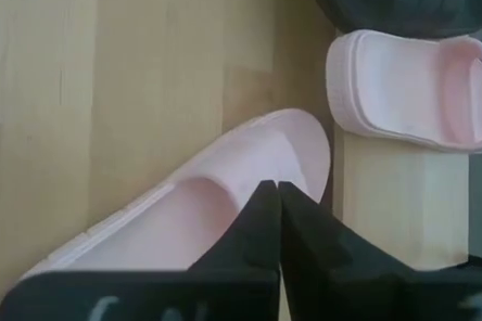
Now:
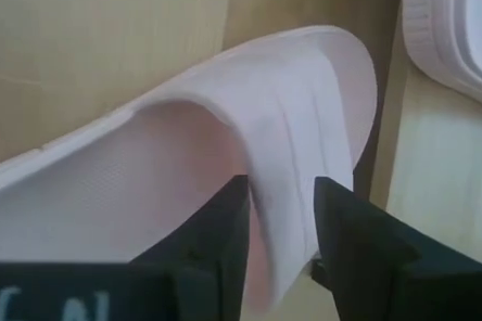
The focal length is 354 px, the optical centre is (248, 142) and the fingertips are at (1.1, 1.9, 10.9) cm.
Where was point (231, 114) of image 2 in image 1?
[227, 183]
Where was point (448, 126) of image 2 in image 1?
[385, 161]
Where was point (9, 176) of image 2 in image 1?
[116, 226]
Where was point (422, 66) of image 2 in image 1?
[347, 128]
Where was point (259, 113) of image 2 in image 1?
[243, 179]
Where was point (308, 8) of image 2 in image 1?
[277, 93]
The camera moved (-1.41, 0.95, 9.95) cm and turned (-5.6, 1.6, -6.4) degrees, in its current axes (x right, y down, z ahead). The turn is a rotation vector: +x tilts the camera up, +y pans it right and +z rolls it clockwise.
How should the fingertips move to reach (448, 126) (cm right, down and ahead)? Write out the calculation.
In image 1: (385, 161)
Lens distortion: small
Without the rotation = (385, 161) rotated by (5.6, -1.6, 6.4) degrees = (372, 141)
Parallax in x = 372 - 448 = -76 px
Pixels from centre = 372 - 248 = 124 px
Depth = (focal length * move right - pixels from centre * move ahead) / parallax = (354 * (-1.41) - 124 * 9.95) / (-76) = (-499.14 - 1233.8) / (-76) = -1732.94 / (-76) = 22.8 cm
Right of the camera = (x - centre x) * depth / focal length = (448 - 248) * 22.8 / 354 = 12.9 cm
Down from the camera = (y - centre y) * depth / focal length = (126 - 142) * 22.8 / 354 = -1.0 cm
Offset = (right, down, depth) - fingertips = (12.9, -1.0, 22.8) - (1.1, 1.9, 10.9) = (11.8, -2.9, 11.9) cm
Between the fingers? no
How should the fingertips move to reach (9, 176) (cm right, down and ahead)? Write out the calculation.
In image 1: (116, 226)
Lens distortion: small
Without the rotation = (116, 226) rotated by (5.6, -1.6, 6.4) degrees = (100, 175)
Parallax in x = 100 - 9 = 91 px
Pixels from centre = 100 - 248 = -148 px
Depth = (focal length * move right - pixels from centre * move ahead) / parallax = (354 * (-1.41) - (-148) * 9.95) / 91 = (-499.14 - (-1472.6)) / 91 = 973.46 / 91 = 10.7 cm
Right of the camera = (x - centre x) * depth / focal length = (9 - 248) * 10.7 / 354 = -7.2 cm
Down from the camera = (y - centre y) * depth / focal length = (176 - 142) * 10.7 / 354 = 1.0 cm
Offset = (right, down, depth) - fingertips = (-7.2, 1.0, 10.7) - (1.1, 1.9, 10.9) = (-8.3, -0.9, -0.2) cm
Between the fingers? no
